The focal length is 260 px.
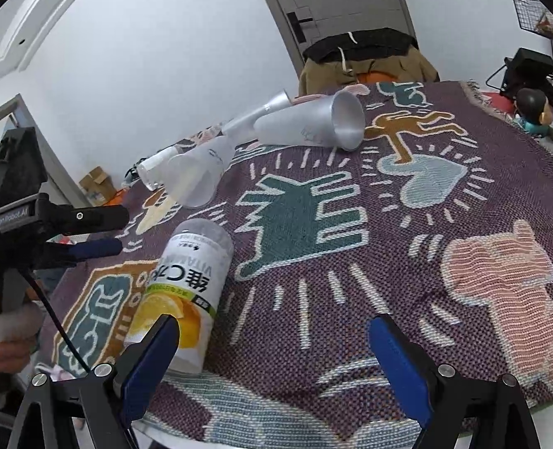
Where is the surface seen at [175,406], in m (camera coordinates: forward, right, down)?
(0.150, -0.080, 0.140)

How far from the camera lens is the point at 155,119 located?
1.826 m

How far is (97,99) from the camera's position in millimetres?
1678

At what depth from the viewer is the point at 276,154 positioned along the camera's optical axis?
0.418m

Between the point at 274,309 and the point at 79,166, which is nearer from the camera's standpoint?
the point at 274,309

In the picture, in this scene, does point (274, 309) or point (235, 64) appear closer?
point (274, 309)

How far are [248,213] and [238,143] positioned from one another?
25.8 cm

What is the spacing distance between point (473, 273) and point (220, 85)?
6.230ft

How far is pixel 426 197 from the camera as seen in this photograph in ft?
0.734

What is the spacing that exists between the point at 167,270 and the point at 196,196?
20.1cm

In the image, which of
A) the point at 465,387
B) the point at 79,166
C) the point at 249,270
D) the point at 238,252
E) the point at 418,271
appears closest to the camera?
the point at 465,387

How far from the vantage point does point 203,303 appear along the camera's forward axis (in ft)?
0.574

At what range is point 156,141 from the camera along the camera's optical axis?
6.452 feet

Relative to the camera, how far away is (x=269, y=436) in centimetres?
11.7

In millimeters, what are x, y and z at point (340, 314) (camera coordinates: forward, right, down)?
(172, 47, 64)

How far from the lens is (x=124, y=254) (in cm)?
35.8

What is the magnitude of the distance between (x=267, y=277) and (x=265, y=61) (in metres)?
1.725

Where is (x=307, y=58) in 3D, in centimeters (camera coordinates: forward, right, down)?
(94.7, 13.9, -73.7)

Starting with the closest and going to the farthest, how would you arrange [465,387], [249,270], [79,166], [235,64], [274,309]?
[465,387]
[274,309]
[249,270]
[235,64]
[79,166]

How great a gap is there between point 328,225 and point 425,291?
115 millimetres

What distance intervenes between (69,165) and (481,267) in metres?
3.146

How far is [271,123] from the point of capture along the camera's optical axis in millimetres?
410

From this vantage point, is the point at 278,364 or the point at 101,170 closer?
the point at 278,364
